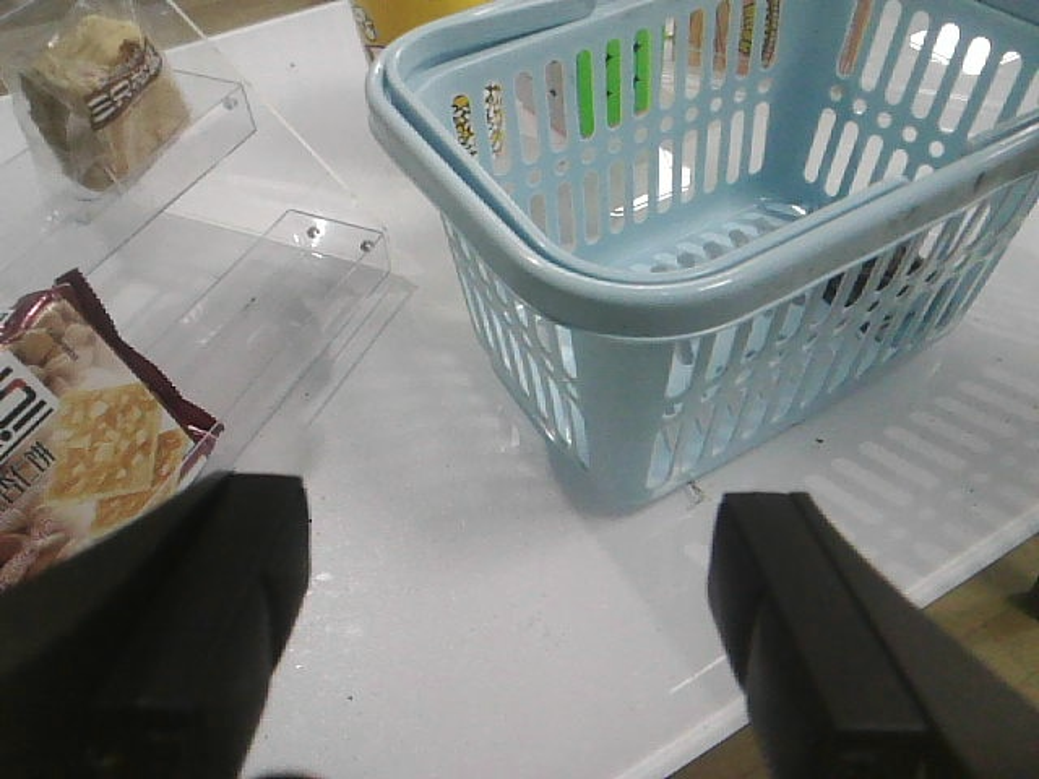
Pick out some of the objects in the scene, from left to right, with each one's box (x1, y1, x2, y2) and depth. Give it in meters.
1. clear snack package: [0, 0, 190, 196]; 0.410 m
2. clear snack package: [0, 271, 221, 592]; 0.382 m
3. clear plastic tray: [0, 0, 403, 469]; 0.574 m
4. light blue plastic basket: [369, 0, 1039, 505]; 0.545 m

